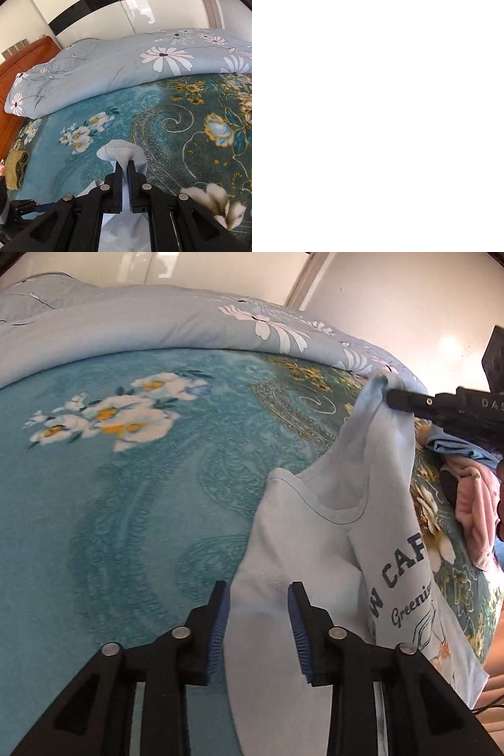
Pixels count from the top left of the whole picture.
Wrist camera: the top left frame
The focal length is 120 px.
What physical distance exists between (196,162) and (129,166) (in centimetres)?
13.4

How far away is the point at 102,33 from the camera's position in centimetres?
119.5

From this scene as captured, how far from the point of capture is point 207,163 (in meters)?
0.160

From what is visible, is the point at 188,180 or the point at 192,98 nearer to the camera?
the point at 188,180

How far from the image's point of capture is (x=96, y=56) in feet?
2.563

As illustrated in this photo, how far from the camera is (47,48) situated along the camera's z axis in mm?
967

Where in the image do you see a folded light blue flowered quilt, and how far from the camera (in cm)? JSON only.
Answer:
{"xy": [113, 63], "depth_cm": 45.0}

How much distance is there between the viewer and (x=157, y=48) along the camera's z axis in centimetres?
40.2

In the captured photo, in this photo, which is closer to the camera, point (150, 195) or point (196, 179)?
point (150, 195)

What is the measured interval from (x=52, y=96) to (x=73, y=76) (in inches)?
6.65

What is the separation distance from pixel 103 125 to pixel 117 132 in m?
0.057

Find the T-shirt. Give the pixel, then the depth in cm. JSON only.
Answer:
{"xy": [121, 153], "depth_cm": 12.5}

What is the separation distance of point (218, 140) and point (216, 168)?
0.056 metres

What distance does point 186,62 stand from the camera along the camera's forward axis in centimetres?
29.2

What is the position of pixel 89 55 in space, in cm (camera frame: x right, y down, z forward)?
(-30.1, -60.8, 85.5)

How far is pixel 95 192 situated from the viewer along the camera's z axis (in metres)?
0.071

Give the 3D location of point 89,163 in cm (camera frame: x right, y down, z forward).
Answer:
(-8.4, 8.5, 25.9)

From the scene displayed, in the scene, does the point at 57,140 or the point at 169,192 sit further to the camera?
the point at 57,140

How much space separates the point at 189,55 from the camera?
0.965ft
